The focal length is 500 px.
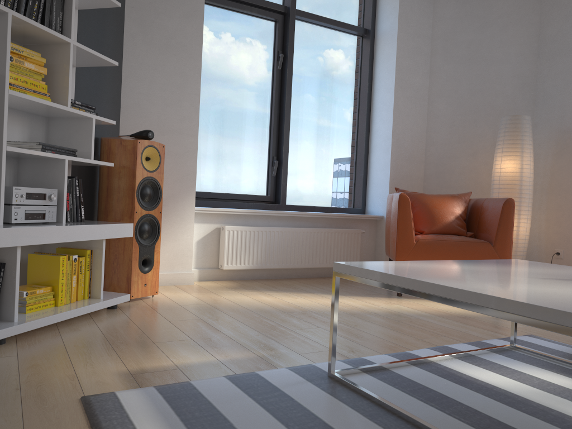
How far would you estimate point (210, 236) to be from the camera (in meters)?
4.07

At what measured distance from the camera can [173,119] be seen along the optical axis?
3.73 m

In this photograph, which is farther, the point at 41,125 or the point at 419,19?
the point at 419,19

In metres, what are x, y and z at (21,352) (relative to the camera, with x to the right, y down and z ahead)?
(-1.07, 0.56, 2.00)

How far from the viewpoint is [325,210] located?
15.9ft

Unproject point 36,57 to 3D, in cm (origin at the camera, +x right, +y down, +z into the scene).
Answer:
(-124, -78, 245)

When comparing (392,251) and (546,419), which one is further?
(392,251)

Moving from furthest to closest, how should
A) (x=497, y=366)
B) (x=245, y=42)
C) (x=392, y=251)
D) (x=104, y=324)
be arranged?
1. (x=245, y=42)
2. (x=392, y=251)
3. (x=104, y=324)
4. (x=497, y=366)

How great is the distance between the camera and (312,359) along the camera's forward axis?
2110mm

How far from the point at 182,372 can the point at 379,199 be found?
340cm

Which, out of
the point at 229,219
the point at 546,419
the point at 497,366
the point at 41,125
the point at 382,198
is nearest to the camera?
the point at 546,419

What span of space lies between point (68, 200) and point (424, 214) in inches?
107

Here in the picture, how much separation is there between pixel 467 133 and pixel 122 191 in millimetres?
3429

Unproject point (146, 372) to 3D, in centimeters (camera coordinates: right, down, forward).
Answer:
(-52, 59, 185)

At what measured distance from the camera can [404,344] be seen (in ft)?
7.92

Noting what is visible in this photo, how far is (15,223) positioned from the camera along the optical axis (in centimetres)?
234

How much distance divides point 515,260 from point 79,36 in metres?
2.82

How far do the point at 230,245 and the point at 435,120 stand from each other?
97.6 inches

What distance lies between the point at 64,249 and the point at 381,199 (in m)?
3.08

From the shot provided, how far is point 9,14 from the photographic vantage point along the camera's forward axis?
7.13ft

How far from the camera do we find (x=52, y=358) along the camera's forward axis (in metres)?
1.95

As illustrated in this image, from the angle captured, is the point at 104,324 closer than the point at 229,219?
Yes

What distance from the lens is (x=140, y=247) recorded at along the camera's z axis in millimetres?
3095
